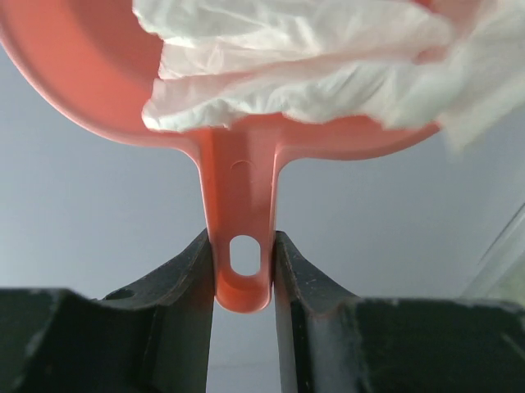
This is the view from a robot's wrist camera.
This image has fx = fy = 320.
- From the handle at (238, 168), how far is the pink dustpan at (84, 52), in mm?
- about 60 millimetres
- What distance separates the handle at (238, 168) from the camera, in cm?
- about 10.8 centimetres
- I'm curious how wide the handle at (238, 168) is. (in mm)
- about 24 millimetres
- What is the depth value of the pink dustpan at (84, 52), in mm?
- about 100 millimetres
